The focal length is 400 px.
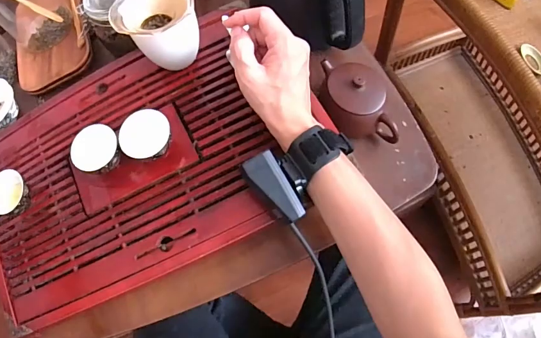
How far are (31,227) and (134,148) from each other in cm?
16.8

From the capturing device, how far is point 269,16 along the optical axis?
0.34 m

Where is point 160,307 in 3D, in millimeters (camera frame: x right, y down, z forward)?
(-119, 156, 410)

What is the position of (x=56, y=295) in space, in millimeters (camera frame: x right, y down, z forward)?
(-228, 136, 365)

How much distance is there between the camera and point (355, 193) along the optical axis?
34.4cm

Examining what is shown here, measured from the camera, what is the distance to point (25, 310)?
0.36 meters

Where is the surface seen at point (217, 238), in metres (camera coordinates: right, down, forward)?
(-0.052, 0.069, 0.386)

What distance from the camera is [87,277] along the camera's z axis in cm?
37.4

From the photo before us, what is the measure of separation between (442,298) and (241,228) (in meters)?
0.20

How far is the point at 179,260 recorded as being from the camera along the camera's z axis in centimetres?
37.7

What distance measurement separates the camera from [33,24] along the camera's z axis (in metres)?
0.53

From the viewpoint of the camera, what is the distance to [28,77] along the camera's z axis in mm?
505

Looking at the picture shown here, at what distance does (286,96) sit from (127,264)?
0.23 meters

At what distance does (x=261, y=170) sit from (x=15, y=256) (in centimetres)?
30.3

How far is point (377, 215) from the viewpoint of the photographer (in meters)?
0.34

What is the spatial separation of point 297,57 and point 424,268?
0.687 feet

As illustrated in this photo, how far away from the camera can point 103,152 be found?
374 millimetres
